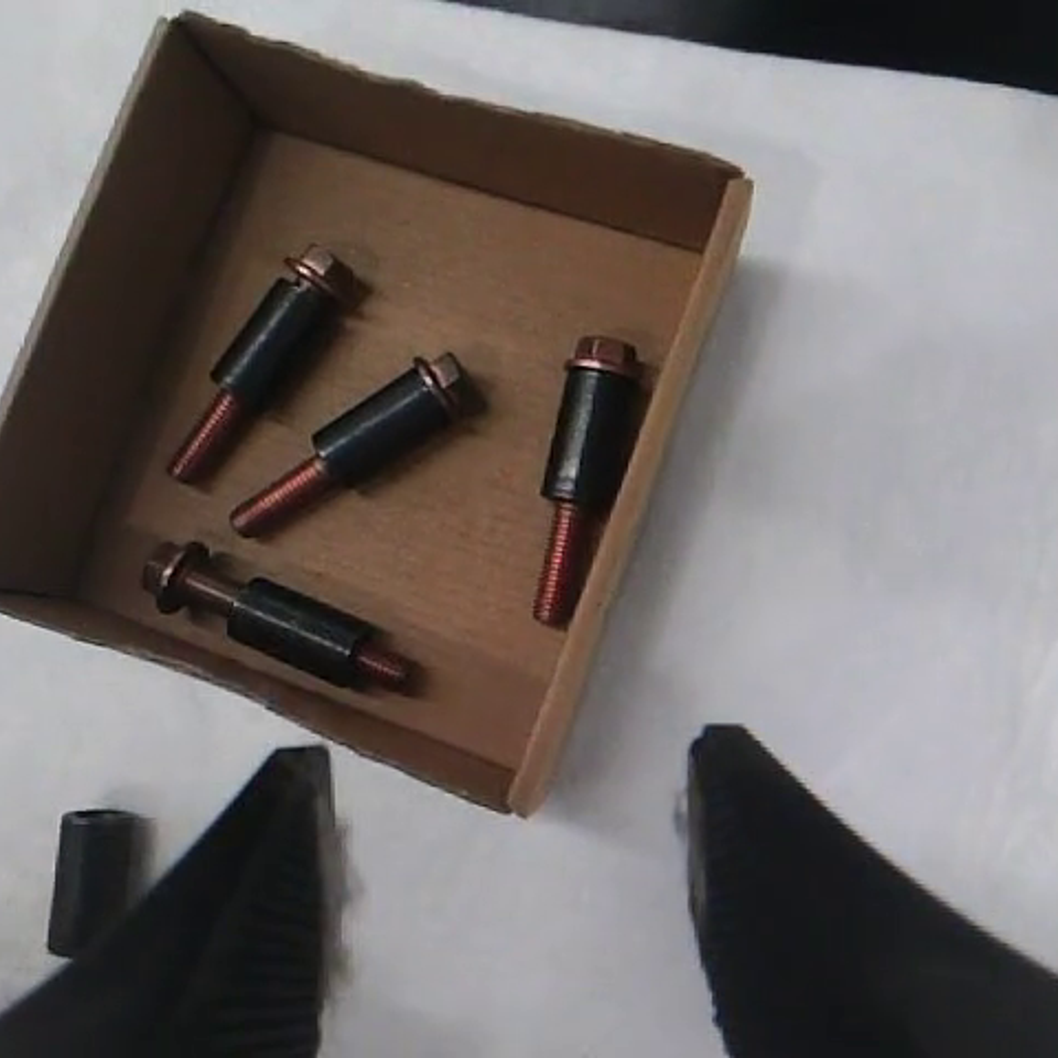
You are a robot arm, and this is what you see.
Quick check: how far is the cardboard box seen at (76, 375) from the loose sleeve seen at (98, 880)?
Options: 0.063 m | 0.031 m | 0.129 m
0.129 m
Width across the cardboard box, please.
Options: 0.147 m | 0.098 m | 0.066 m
0.147 m
